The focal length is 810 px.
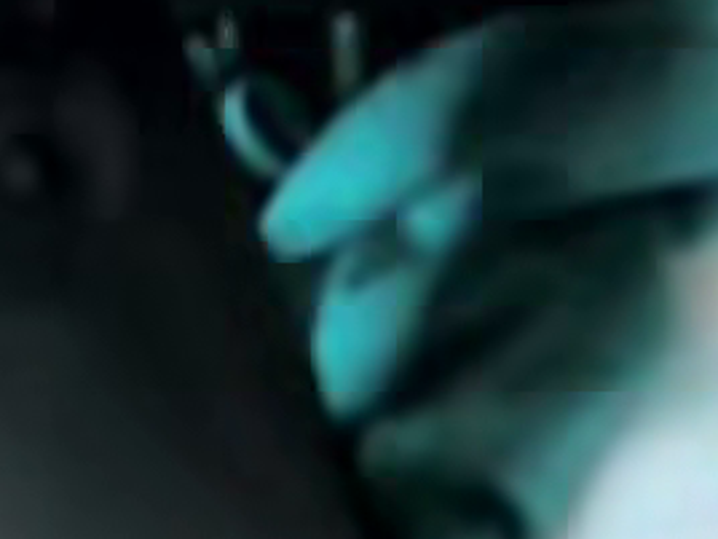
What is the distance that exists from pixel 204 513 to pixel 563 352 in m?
0.074

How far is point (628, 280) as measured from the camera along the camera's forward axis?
138mm

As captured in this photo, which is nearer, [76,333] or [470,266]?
[76,333]

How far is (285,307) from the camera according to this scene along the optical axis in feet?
0.255

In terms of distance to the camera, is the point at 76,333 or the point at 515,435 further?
the point at 515,435

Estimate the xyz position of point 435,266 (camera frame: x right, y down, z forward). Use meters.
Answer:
(0.014, -0.001, 0.147)

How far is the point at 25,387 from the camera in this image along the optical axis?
63 mm

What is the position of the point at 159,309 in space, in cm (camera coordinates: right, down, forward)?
(-1.6, 0.3, 6.6)

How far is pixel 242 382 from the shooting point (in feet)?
0.240

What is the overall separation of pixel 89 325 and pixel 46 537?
0.072ft

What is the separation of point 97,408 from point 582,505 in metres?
0.106

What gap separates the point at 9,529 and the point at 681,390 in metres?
0.122

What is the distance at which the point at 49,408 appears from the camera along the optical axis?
65 mm

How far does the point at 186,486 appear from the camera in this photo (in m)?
0.074

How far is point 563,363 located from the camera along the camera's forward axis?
13.2 centimetres

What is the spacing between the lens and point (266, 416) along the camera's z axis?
7.7 centimetres
